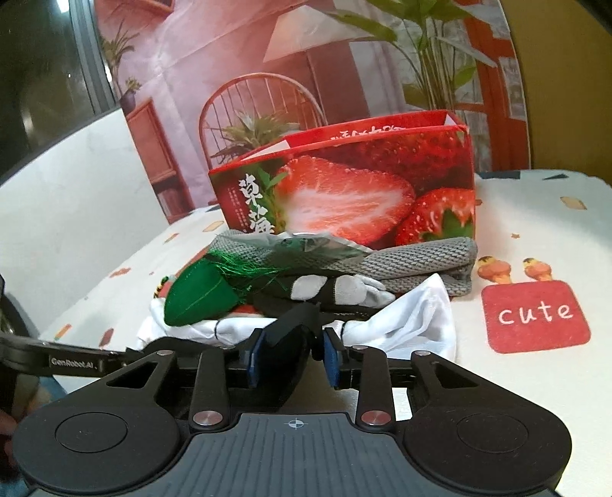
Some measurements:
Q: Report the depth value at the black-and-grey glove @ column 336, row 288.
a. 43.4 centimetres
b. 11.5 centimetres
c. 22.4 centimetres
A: c
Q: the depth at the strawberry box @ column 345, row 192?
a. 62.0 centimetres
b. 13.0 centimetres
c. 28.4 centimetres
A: c
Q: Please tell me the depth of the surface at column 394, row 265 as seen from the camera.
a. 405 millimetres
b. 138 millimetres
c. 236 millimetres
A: c
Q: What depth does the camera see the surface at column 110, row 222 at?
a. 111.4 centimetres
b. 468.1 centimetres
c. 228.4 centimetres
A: a
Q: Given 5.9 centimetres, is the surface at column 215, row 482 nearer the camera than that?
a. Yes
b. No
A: a
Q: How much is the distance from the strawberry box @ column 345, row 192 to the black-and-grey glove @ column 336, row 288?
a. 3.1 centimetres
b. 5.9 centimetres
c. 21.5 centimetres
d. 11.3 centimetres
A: d
